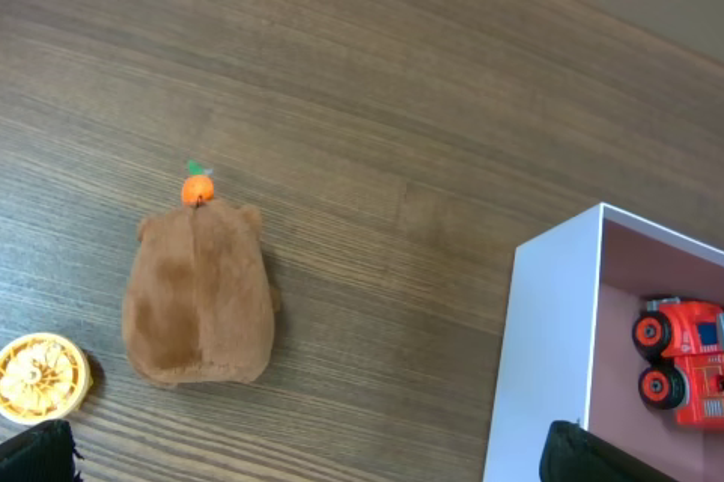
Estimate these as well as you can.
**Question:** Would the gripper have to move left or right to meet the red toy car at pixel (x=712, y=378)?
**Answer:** right

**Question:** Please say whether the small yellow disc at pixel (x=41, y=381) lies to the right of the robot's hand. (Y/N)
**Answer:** N

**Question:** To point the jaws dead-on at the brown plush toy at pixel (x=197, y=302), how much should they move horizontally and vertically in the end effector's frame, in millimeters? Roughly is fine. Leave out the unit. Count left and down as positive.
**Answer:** +58, +52

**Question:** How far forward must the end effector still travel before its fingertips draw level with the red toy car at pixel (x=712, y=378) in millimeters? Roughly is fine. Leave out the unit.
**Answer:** 204

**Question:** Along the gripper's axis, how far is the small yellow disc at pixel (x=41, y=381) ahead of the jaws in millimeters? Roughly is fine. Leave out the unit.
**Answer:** 146

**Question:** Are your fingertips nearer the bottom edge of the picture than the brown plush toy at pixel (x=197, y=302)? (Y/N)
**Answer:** Y

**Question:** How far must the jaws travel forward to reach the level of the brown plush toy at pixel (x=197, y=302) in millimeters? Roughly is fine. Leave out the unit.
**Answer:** 148

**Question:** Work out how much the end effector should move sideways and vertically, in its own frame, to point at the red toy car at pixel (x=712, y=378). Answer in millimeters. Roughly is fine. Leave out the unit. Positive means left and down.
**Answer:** -284, +146

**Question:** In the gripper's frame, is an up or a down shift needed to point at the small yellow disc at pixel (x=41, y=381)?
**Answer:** down

